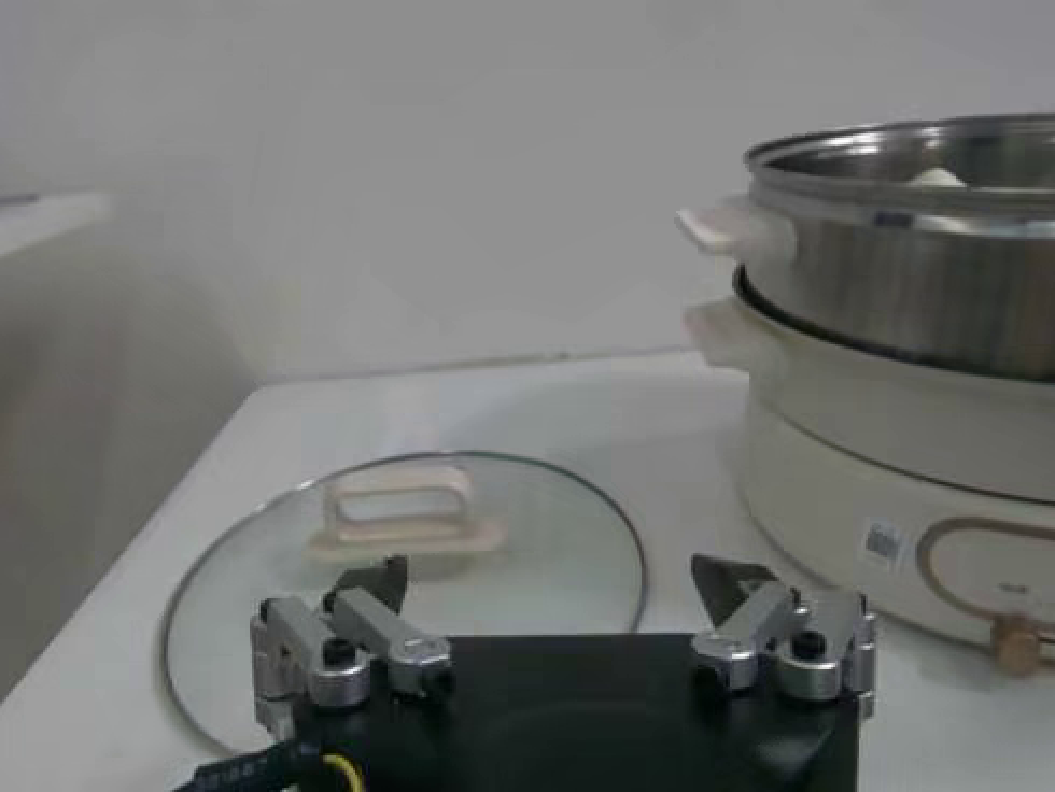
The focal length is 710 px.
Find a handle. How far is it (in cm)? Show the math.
Position in the image: (735, 229)
Endpoints: (681, 230), (793, 230)
Span in pixels = 793 − 681 = 112 px
Actual span ≈ 5.7 cm
Depth = focal length × actual span ÷ span in pixels = 710 × 5.7 ÷ 112 = 36.1 cm
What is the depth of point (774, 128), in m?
0.644
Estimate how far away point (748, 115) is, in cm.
63.9
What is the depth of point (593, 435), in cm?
58.3
